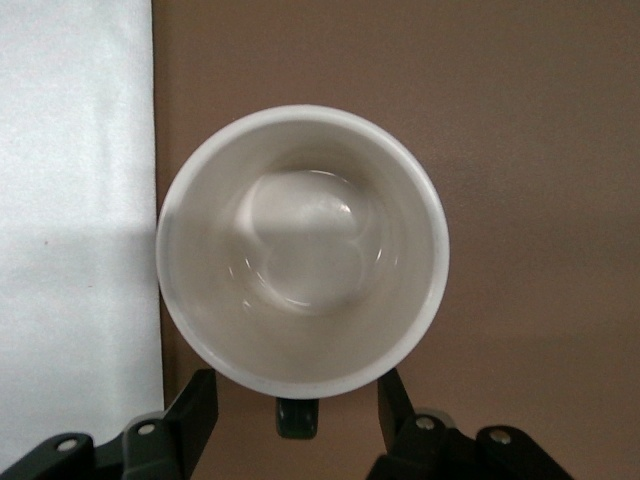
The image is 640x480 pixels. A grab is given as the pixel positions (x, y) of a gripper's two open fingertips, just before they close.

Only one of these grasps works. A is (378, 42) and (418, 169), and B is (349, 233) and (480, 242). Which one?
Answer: B

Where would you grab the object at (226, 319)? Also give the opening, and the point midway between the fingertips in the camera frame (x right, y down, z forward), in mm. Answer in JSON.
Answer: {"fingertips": [[336, 303], [454, 307]], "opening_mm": 46, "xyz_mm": [29, 25, 152]}

